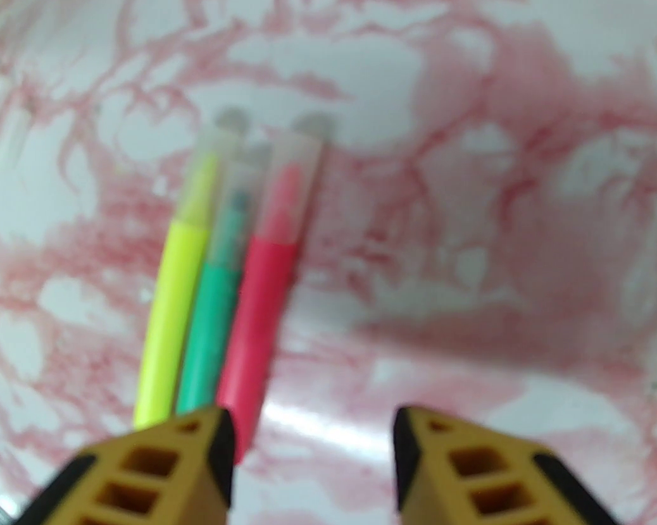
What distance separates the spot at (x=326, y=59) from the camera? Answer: roughly 13.7 cm
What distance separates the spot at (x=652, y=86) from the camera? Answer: roughly 11.0 cm
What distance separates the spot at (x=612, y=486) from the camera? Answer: roughly 12.6 cm
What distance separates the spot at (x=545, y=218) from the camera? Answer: roughly 12.6 cm
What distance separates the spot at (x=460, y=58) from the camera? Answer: roughly 12.7 cm
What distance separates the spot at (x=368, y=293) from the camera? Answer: roughly 14.2 cm
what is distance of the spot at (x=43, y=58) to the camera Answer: roughly 17.0 cm
